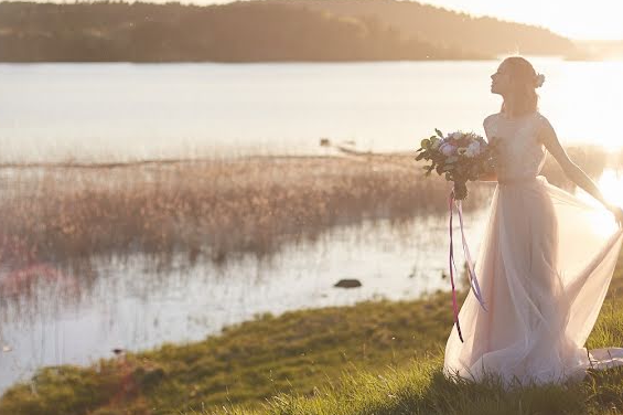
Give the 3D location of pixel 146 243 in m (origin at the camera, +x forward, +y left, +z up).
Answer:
(23.80, 5.31, -1.14)

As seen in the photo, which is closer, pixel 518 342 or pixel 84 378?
pixel 518 342

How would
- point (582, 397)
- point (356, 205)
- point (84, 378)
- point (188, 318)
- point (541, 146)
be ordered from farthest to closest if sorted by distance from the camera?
point (356, 205) → point (188, 318) → point (84, 378) → point (541, 146) → point (582, 397)

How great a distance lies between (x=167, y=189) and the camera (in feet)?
99.9

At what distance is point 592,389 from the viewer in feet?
20.6

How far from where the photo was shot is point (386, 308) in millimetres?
17046

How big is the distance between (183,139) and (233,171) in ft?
70.5

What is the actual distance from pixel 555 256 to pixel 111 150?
43176 mm

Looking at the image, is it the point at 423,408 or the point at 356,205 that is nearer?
the point at 423,408

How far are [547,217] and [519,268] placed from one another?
583mm

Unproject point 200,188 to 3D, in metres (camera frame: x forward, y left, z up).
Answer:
(30.63, 4.62, 0.81)

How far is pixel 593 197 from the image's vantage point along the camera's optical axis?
24.9ft

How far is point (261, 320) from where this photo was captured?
17104 mm

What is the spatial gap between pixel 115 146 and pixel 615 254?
151ft

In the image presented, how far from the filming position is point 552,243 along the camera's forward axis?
7.19 m

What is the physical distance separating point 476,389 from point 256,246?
17474 millimetres

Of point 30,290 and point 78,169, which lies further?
point 78,169

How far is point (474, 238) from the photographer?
24211mm

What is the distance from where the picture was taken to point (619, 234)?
735 cm

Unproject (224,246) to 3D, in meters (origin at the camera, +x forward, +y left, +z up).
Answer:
(23.59, 2.77, -1.23)

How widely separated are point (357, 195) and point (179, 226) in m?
8.14

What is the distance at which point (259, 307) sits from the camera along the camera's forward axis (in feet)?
60.4

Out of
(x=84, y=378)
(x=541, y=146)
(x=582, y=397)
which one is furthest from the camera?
(x=84, y=378)
